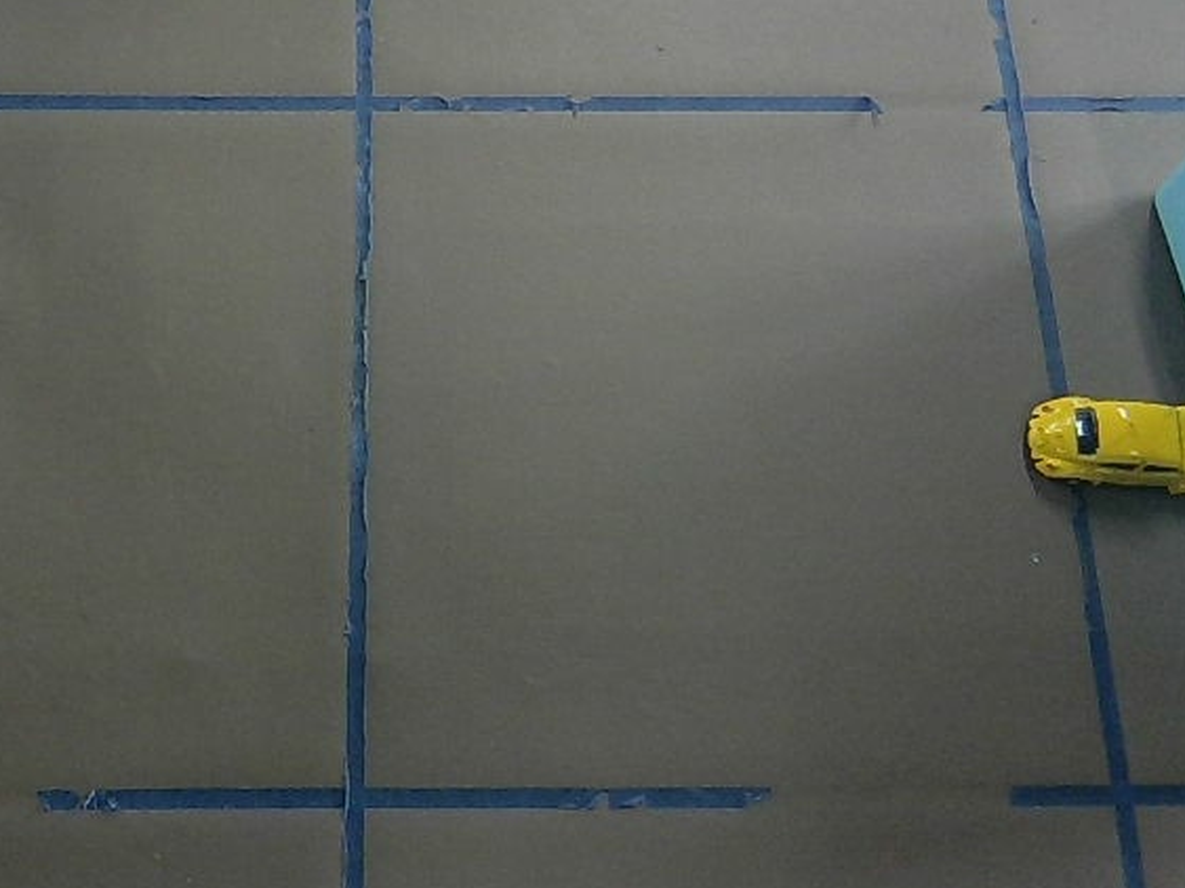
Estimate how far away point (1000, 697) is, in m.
0.779
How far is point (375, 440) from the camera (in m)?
0.824
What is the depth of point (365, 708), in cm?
77.3
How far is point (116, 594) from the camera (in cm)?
79.2
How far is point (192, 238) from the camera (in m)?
0.865
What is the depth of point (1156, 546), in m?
0.804
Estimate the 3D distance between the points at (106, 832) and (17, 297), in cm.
29.9
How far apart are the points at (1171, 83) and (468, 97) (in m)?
0.431
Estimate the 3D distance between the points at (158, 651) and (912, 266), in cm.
48.3
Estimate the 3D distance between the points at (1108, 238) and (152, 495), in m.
0.573
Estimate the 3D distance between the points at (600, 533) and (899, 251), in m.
0.249
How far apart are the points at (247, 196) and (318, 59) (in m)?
0.100
